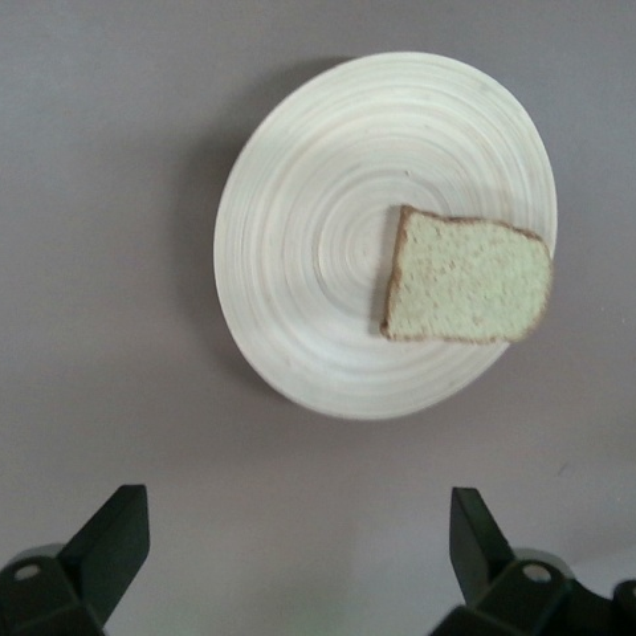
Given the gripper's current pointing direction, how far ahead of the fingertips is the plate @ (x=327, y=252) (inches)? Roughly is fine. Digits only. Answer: 11
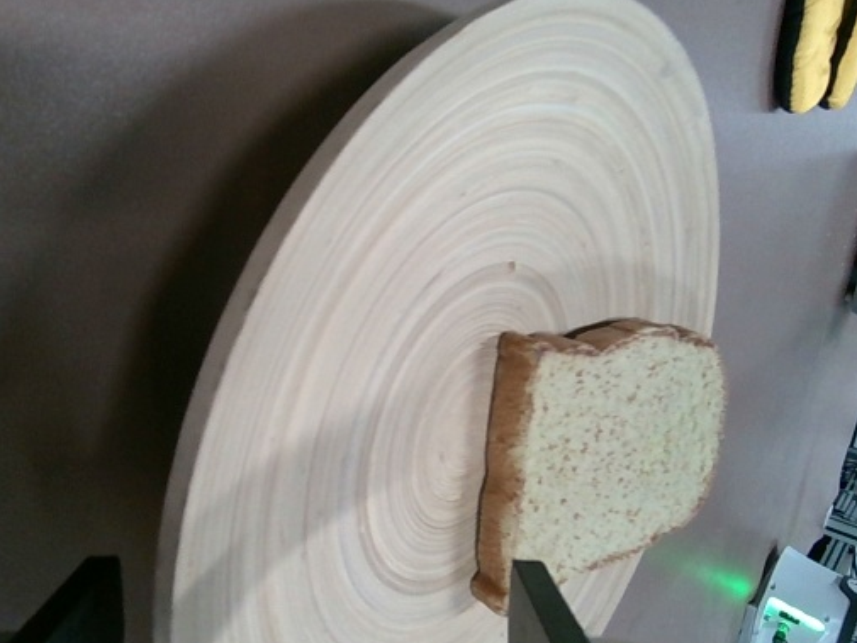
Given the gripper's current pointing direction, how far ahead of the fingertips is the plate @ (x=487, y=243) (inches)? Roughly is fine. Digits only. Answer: 3
